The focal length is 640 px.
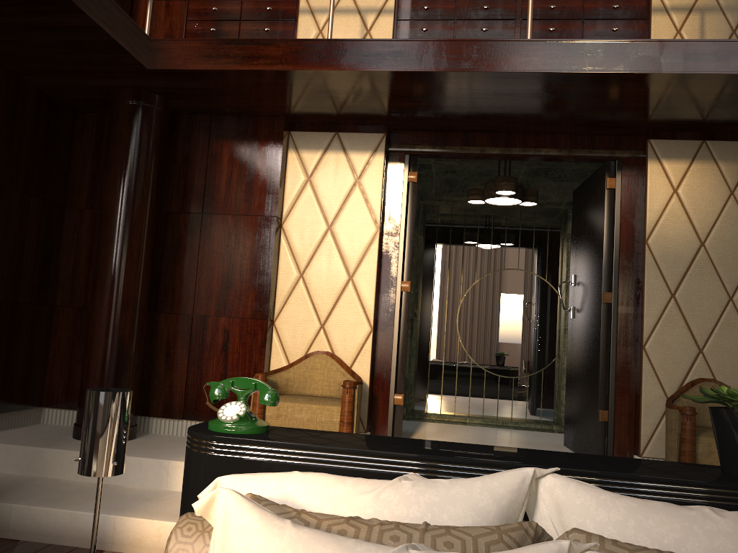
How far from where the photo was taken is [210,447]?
4.90 feet

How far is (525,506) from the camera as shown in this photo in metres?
1.21

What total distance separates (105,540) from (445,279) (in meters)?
3.65

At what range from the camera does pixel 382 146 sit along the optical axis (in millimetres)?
3819

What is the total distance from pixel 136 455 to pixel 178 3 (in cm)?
285

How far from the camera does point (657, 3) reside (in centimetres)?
369

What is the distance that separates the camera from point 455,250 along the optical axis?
18.4 feet

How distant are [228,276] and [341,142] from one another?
105cm

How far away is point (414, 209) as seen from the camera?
3.93 m

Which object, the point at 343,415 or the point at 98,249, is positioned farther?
the point at 98,249

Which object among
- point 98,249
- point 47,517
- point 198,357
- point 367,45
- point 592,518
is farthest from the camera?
point 198,357

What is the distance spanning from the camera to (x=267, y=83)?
131 inches

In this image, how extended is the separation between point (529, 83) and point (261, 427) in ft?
7.50

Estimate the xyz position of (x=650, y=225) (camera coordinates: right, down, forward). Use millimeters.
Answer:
(1570, -283, 3565)

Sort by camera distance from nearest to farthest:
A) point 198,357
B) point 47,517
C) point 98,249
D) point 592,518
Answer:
point 592,518 → point 47,517 → point 98,249 → point 198,357

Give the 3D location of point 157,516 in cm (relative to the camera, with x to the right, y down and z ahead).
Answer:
(-86, 97, 258)

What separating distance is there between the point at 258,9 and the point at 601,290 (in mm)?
2760

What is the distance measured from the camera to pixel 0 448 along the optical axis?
3.15 m

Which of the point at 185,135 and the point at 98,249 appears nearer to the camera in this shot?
the point at 98,249

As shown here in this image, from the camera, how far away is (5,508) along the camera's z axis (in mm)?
2622

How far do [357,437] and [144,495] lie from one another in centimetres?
172

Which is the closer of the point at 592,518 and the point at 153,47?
the point at 592,518

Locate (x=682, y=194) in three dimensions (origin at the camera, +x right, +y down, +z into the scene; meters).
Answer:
(1.74, -0.46, 3.56)
